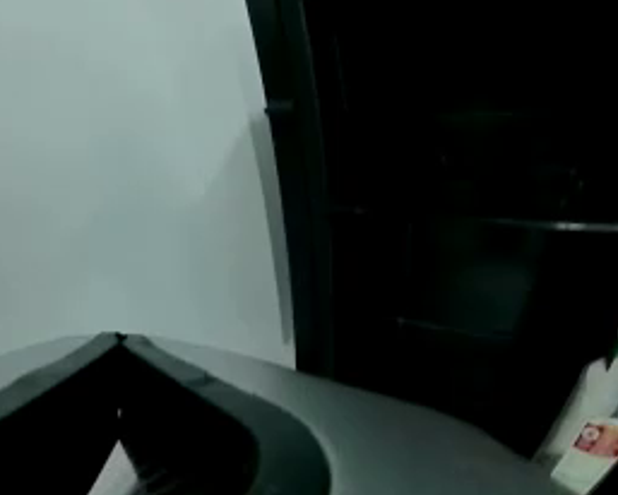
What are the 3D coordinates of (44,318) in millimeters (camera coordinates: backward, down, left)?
(-424, 120, 354)

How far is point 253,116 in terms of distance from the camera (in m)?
0.563

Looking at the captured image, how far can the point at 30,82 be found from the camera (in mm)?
334

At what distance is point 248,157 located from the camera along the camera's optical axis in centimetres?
59.3

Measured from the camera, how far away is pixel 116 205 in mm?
510

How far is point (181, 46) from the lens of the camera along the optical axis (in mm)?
509

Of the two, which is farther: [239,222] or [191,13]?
[239,222]

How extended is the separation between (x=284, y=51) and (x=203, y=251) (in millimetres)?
568

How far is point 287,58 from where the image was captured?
20.7 centimetres

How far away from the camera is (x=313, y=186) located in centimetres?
24.9

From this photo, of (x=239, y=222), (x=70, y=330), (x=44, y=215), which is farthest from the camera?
(x=239, y=222)

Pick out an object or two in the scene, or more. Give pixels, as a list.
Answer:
- clear bottle (611, 392)

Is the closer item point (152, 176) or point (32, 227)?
point (32, 227)

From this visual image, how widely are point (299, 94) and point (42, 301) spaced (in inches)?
17.52

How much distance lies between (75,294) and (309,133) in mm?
439

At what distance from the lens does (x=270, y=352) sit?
82.3 cm

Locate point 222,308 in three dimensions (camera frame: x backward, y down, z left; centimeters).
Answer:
(-79.5, 13.6, 17.8)

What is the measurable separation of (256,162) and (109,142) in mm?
243
